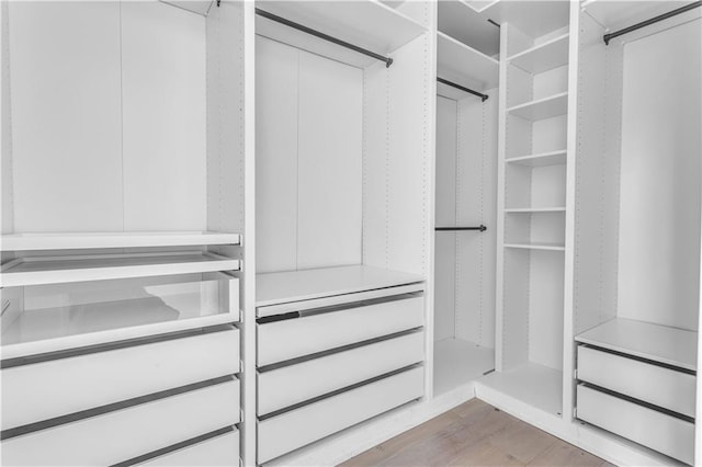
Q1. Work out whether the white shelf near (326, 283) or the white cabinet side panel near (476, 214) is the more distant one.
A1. The white cabinet side panel, by depth.

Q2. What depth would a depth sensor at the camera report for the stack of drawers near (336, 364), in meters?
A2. 1.96 m or so.

